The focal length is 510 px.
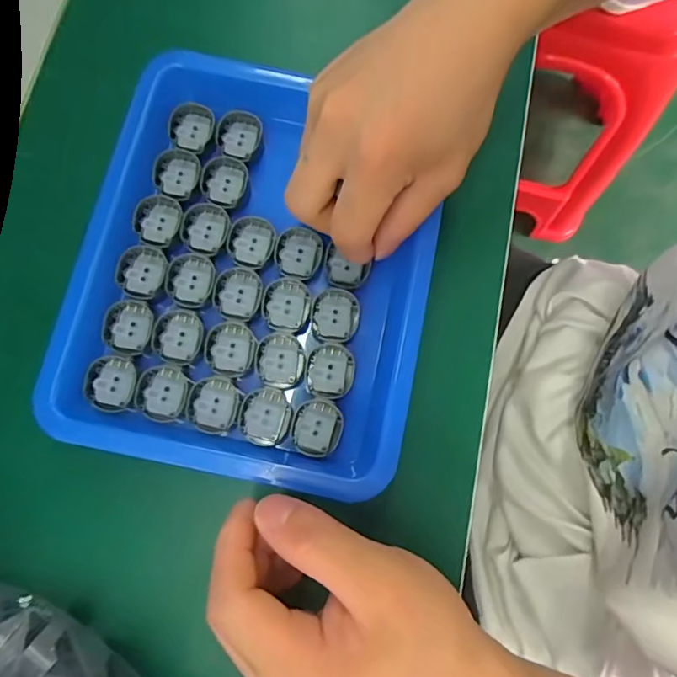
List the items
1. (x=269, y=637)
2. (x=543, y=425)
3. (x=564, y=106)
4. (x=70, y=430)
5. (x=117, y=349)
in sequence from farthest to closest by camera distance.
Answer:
(x=564, y=106)
(x=543, y=425)
(x=117, y=349)
(x=70, y=430)
(x=269, y=637)

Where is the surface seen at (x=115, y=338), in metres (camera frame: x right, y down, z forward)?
(-0.115, 0.000, 0.266)

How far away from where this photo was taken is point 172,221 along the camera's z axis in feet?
0.923

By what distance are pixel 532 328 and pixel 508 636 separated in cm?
23.5

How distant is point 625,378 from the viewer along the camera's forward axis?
0.966 feet

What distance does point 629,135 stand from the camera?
0.799 metres

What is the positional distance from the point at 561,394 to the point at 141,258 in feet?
0.960

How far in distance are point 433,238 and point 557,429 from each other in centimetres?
18.5

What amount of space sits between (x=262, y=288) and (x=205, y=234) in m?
0.045

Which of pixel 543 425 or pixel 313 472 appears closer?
pixel 313 472

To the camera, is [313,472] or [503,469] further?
[503,469]

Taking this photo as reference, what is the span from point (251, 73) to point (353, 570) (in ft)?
0.862

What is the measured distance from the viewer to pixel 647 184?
104.1cm

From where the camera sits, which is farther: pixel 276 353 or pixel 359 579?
pixel 276 353

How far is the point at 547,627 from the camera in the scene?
1.126 feet

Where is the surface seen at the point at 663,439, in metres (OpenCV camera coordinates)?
(0.176, 0.055, 0.277)

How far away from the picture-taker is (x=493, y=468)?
1.277 feet

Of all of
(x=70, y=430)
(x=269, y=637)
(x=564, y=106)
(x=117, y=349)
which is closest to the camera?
(x=269, y=637)

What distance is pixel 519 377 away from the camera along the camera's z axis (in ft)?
1.305

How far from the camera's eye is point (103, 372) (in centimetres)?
26.2

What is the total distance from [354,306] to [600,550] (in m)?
0.216

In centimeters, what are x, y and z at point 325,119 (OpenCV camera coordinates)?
(-0.5, -9.2, 21.5)

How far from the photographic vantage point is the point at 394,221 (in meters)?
0.251
